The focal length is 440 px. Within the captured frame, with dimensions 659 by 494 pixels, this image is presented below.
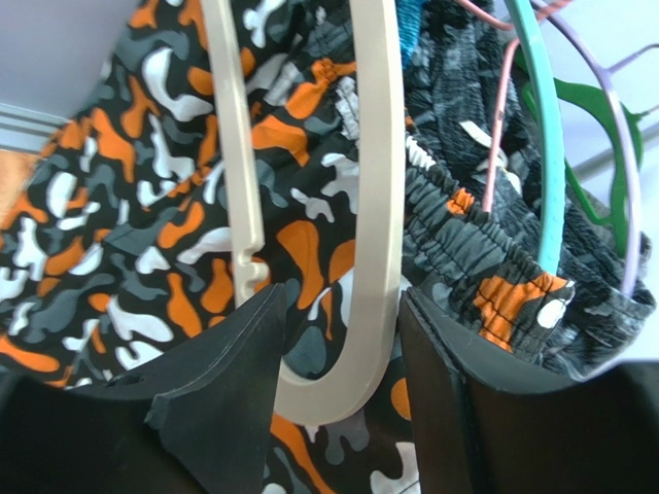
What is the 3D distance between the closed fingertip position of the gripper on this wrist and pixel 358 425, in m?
0.057

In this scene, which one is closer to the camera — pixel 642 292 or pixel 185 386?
pixel 185 386

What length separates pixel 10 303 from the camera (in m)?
0.376

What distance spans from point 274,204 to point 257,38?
0.093 metres

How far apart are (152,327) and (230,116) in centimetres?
14.4

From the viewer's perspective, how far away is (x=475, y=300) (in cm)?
15.1

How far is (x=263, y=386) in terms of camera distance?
109 millimetres

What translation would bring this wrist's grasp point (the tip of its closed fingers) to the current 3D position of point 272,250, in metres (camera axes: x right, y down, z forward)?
(-0.031, -0.015, 0.066)

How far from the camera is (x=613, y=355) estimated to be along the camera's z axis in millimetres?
308

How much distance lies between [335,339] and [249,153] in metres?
0.097

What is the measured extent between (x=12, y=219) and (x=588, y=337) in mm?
500

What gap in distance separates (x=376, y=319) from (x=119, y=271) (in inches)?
9.55

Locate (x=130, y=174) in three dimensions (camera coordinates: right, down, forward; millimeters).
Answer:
(-142, -52, 319)

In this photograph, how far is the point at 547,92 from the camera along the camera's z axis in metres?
0.149

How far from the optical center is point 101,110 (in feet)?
1.067

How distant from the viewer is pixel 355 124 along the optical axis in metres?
0.192

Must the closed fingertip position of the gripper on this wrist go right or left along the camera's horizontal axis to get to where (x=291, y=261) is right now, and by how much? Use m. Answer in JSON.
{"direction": "left", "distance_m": 0.021}

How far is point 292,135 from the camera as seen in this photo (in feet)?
0.666

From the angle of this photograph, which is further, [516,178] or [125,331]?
[516,178]

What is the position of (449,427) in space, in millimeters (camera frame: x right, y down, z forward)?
(20, 31, 75)

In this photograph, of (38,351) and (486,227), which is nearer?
(486,227)

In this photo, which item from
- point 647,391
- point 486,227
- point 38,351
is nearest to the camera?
point 647,391

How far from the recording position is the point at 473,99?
374mm

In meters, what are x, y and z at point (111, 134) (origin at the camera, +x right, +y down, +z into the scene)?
(-0.158, -0.082, 0.324)

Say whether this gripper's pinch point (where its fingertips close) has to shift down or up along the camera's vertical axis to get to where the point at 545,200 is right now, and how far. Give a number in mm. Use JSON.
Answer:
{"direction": "up", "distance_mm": 32}

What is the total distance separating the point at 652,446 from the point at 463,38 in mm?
400

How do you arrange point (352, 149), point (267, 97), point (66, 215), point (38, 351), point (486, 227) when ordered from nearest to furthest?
1. point (486, 227)
2. point (352, 149)
3. point (267, 97)
4. point (38, 351)
5. point (66, 215)
